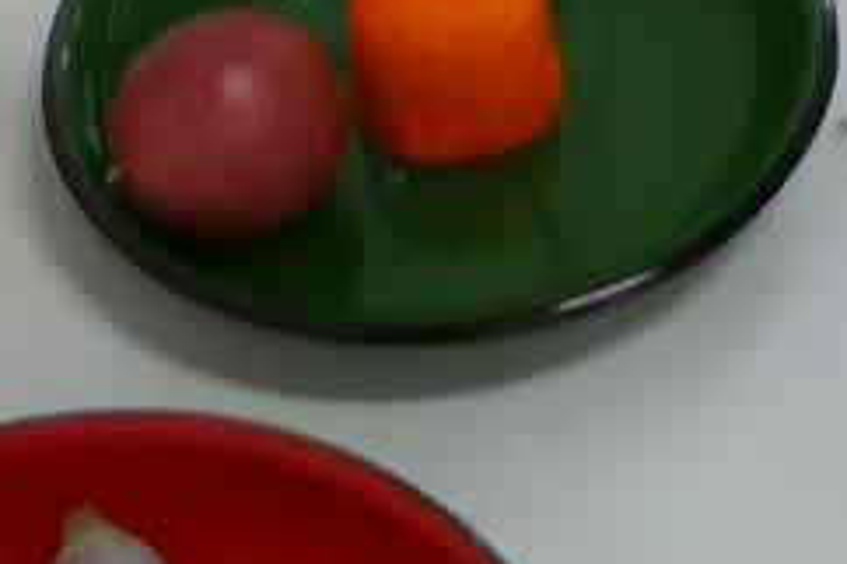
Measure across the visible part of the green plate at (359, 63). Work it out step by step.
True span ≈ 22.1 cm
Edges: (47, 63), (834, 63)
Span in the image = 834 - 47 = 787 px
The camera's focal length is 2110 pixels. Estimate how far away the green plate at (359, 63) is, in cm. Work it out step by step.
Distance from the camera = focal length · true span / span in the image = 2110 · 22.1 / 787 = 59.3 cm
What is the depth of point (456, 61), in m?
0.580
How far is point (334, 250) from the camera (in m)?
0.599
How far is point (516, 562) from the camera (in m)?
0.534
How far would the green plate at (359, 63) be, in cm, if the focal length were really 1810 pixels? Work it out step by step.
Distance from the camera = focal length · true span / span in the image = 1810 · 22.1 / 787 = 50.8 cm
